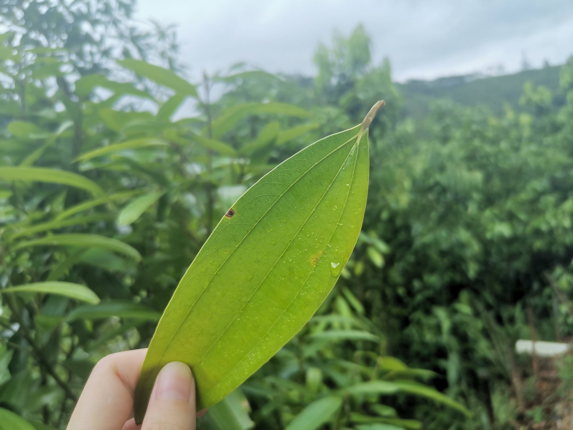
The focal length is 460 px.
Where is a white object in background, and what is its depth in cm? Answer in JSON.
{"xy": [541, 348], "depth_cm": 435.0}
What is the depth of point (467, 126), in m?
6.319
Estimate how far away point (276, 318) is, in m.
1.541
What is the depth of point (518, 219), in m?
5.657
